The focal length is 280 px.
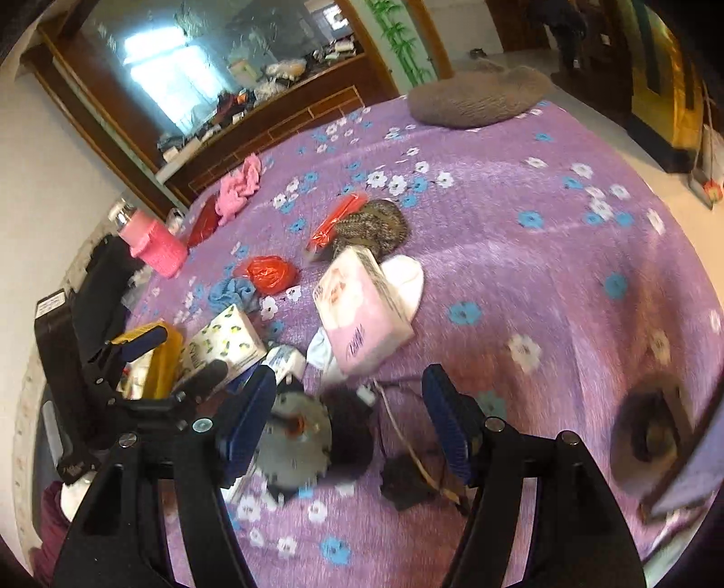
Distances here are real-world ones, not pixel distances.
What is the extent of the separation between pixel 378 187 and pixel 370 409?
0.249 m

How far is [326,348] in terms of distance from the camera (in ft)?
0.718

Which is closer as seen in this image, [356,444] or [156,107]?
[356,444]

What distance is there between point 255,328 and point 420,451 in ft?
0.649

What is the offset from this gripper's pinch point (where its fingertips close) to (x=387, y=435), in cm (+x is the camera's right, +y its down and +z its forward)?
(2.5, 5.3, 3.4)

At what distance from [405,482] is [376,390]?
6.6 cm

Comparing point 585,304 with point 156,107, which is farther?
point 156,107

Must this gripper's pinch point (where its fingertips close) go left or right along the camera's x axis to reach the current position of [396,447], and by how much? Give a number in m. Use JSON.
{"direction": "right", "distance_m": 0.030}

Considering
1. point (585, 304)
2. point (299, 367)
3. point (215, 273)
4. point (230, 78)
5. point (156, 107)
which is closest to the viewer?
point (585, 304)

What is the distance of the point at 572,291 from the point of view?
5.92 inches

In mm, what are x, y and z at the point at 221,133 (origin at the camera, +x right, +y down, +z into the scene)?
(-547, -712, 980)

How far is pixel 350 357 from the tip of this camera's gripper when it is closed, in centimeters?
4.0

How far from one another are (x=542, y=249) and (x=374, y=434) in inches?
7.34

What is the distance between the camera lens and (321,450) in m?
0.126

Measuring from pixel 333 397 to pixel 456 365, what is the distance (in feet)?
0.291

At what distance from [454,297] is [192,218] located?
66.7 centimetres

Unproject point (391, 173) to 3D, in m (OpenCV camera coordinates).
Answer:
(0.053, -0.148, 0.311)

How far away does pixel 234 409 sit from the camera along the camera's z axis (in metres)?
0.081

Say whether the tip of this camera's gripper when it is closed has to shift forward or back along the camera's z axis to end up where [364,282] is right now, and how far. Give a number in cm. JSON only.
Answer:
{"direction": "forward", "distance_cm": 4.4}

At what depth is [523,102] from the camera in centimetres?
27.1

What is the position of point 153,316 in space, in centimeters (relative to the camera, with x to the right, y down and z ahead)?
(-36.1, 3.7, 43.0)

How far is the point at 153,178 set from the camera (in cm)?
130.3

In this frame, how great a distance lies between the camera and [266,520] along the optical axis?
155mm

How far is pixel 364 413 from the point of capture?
6.67 inches

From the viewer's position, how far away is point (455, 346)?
0.576ft

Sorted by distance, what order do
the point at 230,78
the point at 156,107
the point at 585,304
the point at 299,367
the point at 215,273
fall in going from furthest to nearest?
1. the point at 156,107
2. the point at 230,78
3. the point at 215,273
4. the point at 299,367
5. the point at 585,304

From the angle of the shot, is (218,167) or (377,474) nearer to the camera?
(377,474)
